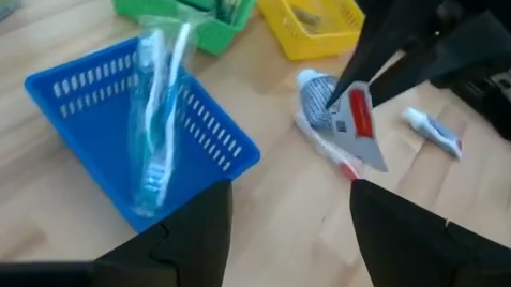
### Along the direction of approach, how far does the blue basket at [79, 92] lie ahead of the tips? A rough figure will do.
19 cm from the fingertips.

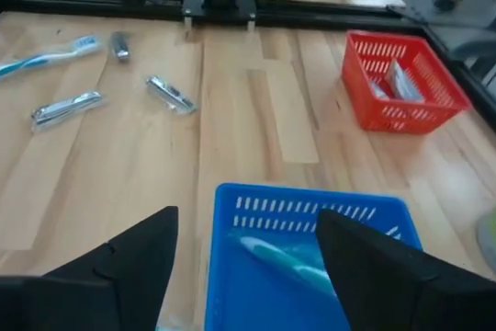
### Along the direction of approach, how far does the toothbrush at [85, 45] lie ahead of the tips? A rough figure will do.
37 cm from the fingertips.

